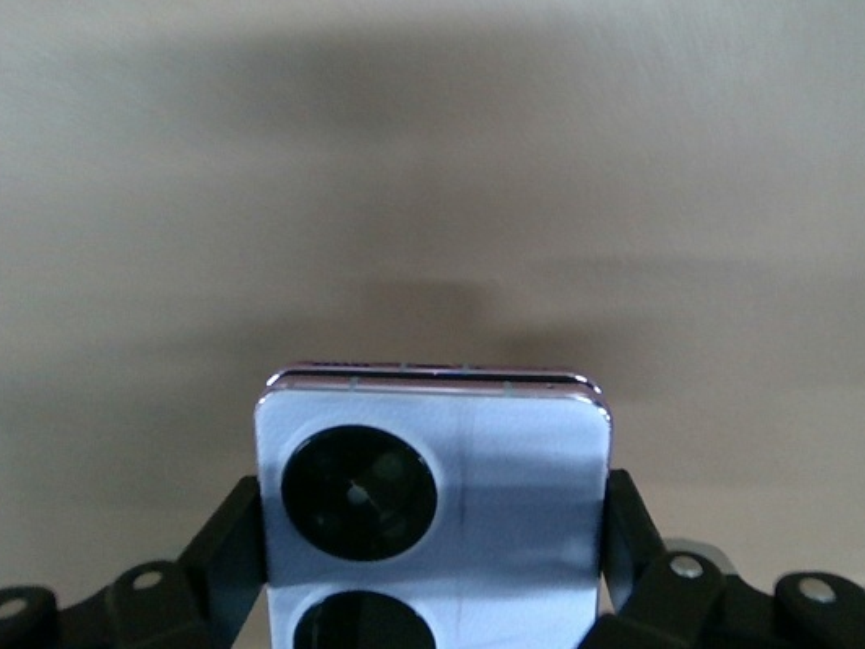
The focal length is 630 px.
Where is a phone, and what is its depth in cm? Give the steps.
Pixel: (431, 495)
Edges: (264, 505), (602, 505)
Span in pixels = 602 - 264 = 338 px
True span ≈ 7.2 cm
Depth = focal length · true span / span in pixels = 630 · 7.2 / 338 = 13.4 cm
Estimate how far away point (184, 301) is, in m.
0.219
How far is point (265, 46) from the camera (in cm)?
19.1
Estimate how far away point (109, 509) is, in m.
0.249
